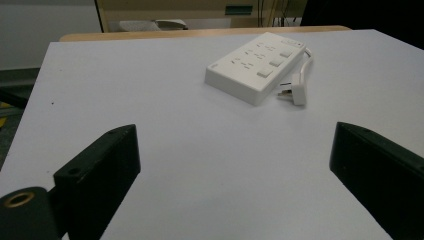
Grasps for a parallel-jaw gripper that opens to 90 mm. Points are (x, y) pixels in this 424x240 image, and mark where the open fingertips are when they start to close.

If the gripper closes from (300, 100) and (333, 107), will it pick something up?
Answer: No

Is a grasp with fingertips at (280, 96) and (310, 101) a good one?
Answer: Yes

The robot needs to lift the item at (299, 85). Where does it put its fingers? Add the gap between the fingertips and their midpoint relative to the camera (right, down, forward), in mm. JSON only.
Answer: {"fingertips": [[273, 93], [310, 98]], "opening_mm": 53, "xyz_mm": [111, -34, 301]}

